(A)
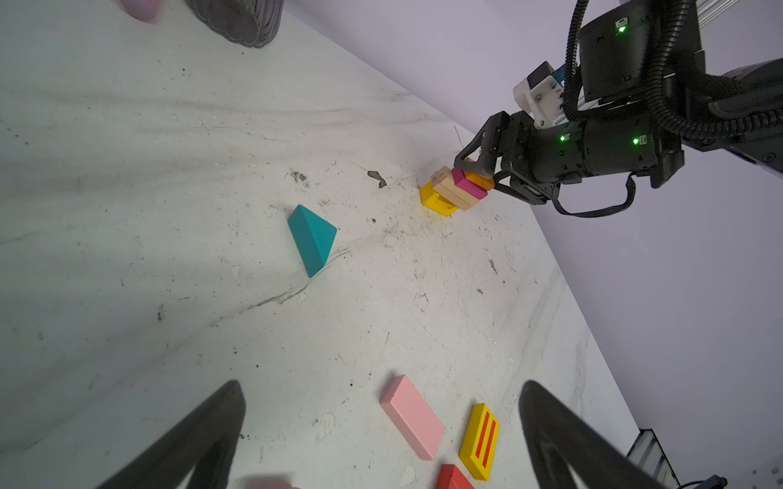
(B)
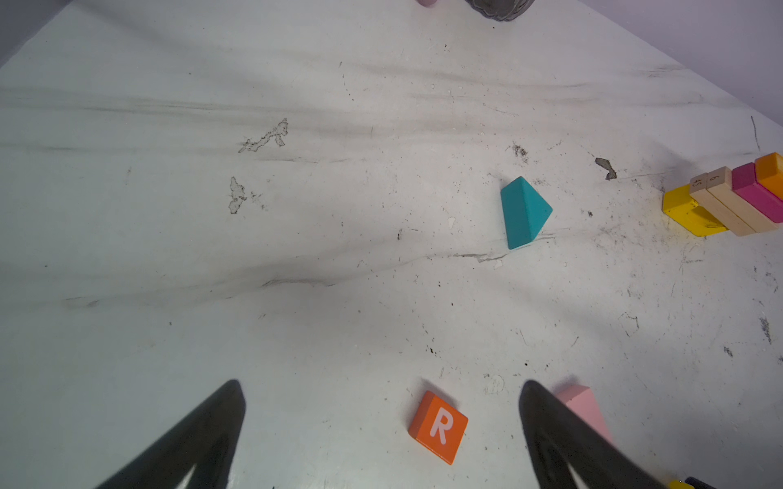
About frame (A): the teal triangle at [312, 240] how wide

My estimate is 4.0 cm.

